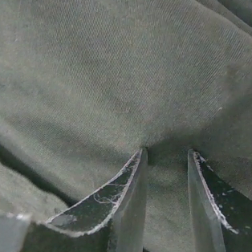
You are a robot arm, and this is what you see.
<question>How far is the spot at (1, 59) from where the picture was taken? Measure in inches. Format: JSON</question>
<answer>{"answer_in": 6.2}</answer>
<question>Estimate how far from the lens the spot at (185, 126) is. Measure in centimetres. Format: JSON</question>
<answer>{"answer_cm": 13.4}</answer>
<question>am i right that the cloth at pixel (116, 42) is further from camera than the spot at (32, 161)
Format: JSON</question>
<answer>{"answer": false}</answer>
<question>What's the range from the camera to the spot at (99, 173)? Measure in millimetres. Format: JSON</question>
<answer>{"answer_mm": 167}</answer>
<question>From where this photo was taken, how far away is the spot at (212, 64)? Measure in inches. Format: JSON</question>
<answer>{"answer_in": 4.6}</answer>
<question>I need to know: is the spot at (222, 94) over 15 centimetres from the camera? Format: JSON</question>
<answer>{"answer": false}</answer>
